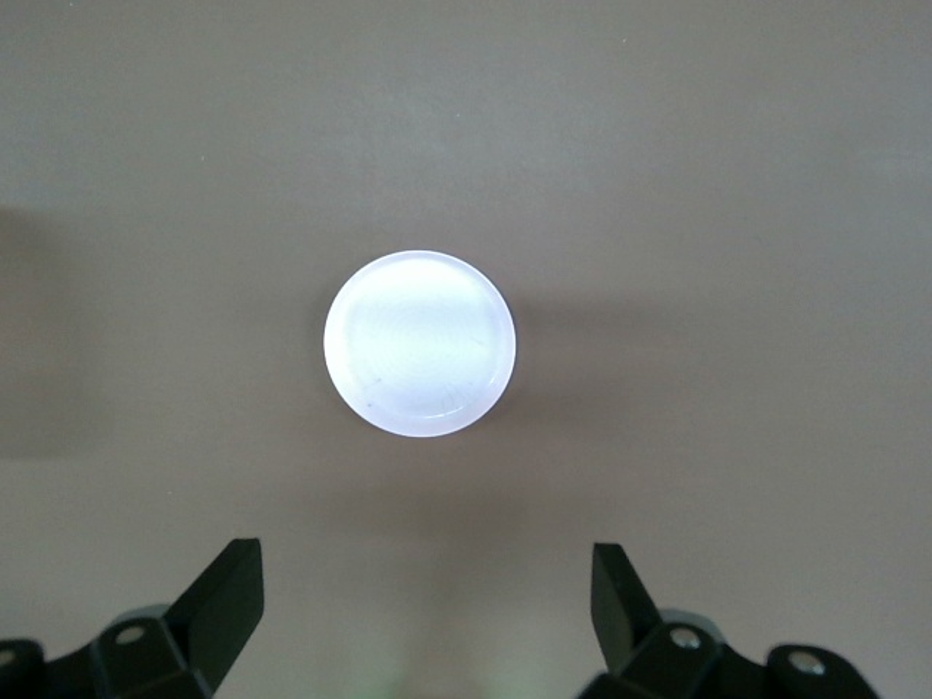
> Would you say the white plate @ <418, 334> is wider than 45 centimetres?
No.
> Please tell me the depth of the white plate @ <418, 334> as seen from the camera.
~55.4 centimetres.
